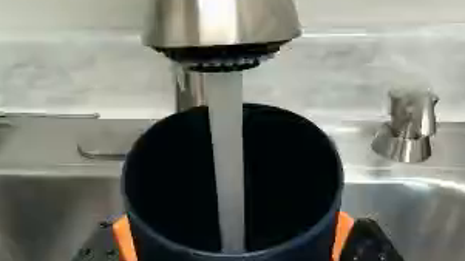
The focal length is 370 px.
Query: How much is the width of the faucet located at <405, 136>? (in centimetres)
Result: 4.1
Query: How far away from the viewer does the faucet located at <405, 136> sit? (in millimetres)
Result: 341
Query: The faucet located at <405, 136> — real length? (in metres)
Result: 0.066
